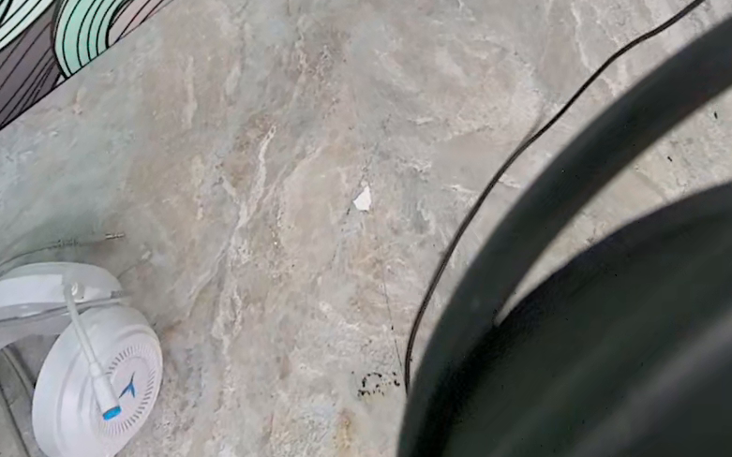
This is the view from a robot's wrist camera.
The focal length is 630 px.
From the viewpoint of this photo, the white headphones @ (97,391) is 44 centimeters away.
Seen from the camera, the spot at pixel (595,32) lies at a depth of 55 centimeters.
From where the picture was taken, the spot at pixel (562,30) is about 55 centimeters away.
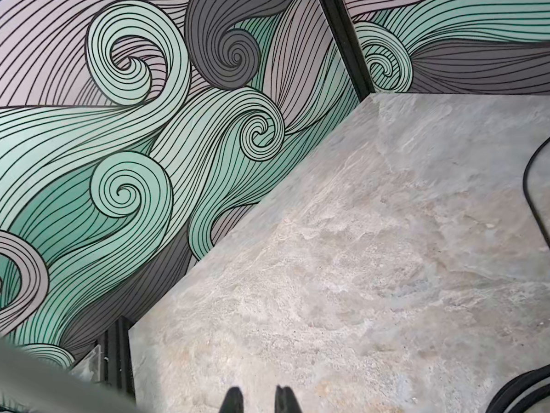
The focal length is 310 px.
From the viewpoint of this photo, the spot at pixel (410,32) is 59 centimeters away.
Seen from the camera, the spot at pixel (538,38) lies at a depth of 45 centimeters.
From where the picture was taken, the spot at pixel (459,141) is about 48 centimeters away.
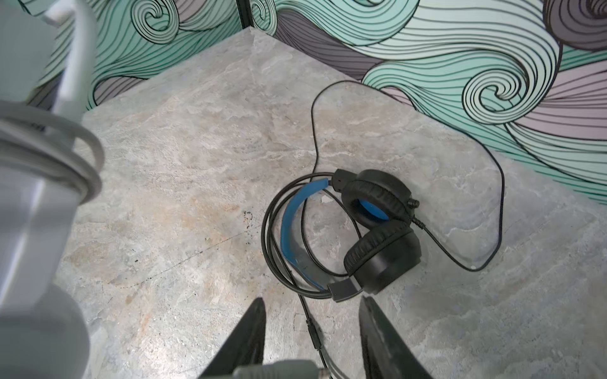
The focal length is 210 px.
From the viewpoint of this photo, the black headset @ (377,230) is 25 centimeters away.
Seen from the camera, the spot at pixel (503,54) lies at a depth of 37 centimeters.
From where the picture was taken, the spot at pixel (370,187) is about 29 centimeters away.
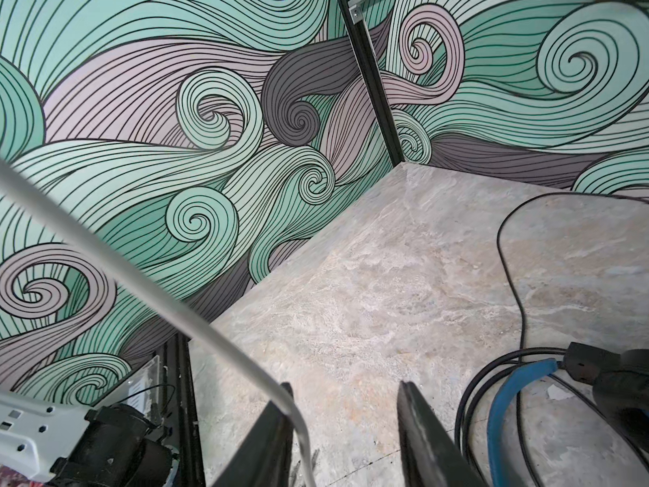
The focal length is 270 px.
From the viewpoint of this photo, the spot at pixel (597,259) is 35 centimeters away.
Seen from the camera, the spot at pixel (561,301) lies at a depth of 34 centimeters.
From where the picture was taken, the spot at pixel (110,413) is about 37 centimeters away.
